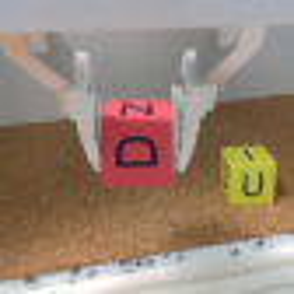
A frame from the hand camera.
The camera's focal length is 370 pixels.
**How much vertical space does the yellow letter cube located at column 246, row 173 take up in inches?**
1.4

